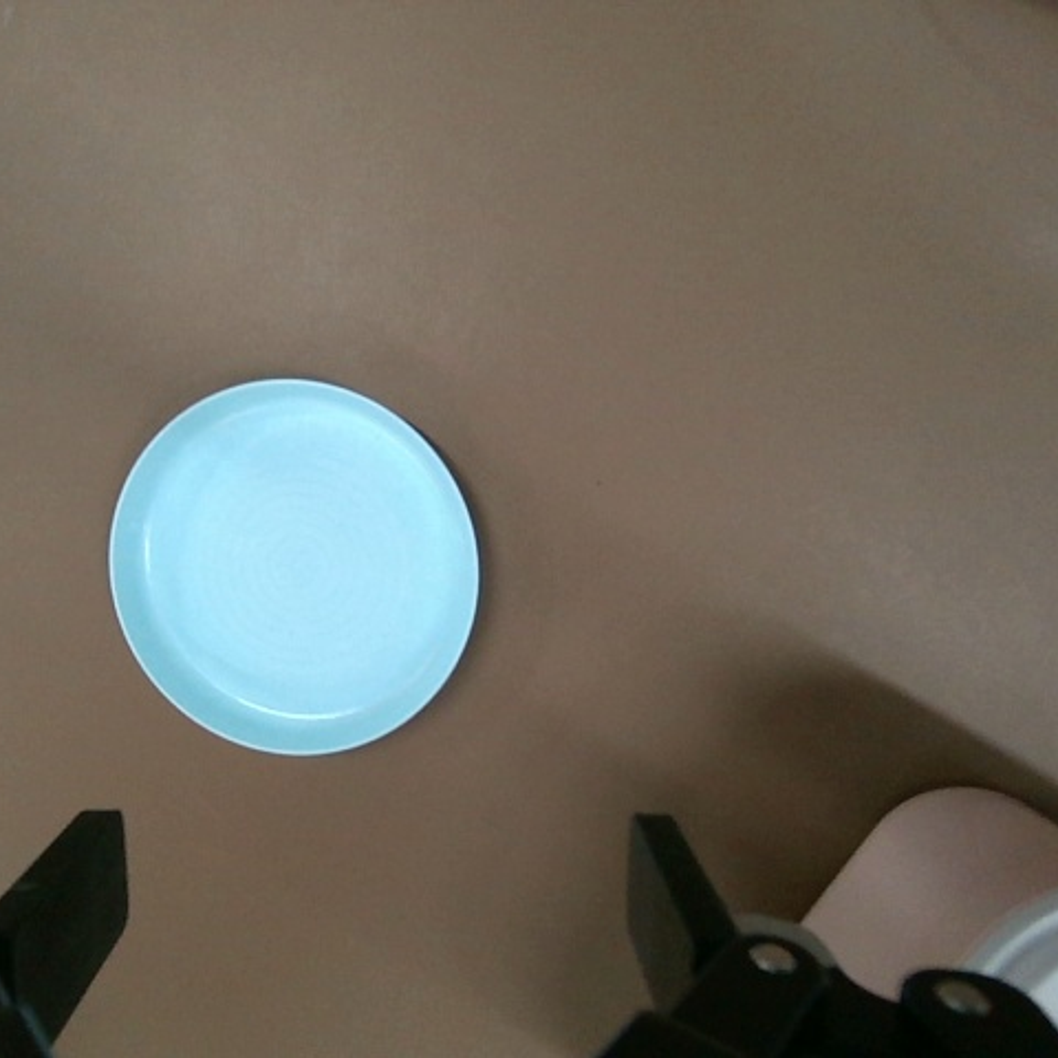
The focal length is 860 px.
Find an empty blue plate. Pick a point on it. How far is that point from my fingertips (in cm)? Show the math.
Where the fingertips would meet: at (376, 861), depth ≈ 16.4 cm
Empty blue plate: at (296, 565), depth ≈ 43.3 cm
Forward = object depth - fingertip depth = 43.3 - 16.4 = 26.9 cm
Right of the fingertips ≈ -5.7 cm
Down from the fingertips ≈ -4.9 cm
Distance = √(forward² + right² + down²) = √(26.9² + (-5.7)² + (-4.9)²) = 27.9 cm
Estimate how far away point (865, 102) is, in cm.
37.5
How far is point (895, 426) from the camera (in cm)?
39.2
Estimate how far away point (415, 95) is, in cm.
39.8
